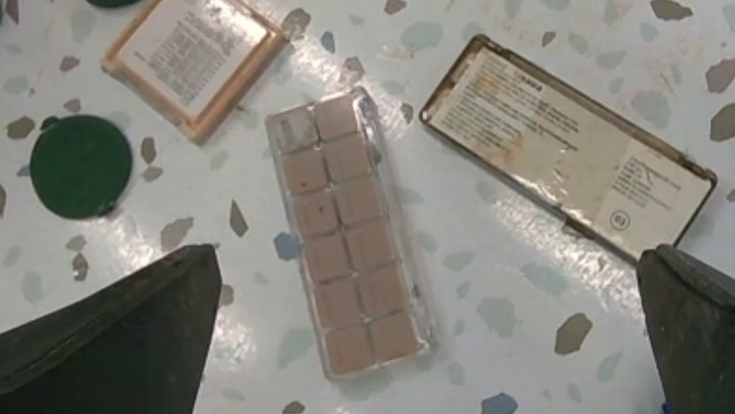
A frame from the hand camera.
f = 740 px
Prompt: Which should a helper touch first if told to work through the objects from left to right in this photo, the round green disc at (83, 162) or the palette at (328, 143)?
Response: the round green disc

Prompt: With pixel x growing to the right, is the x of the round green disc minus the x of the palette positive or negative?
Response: negative

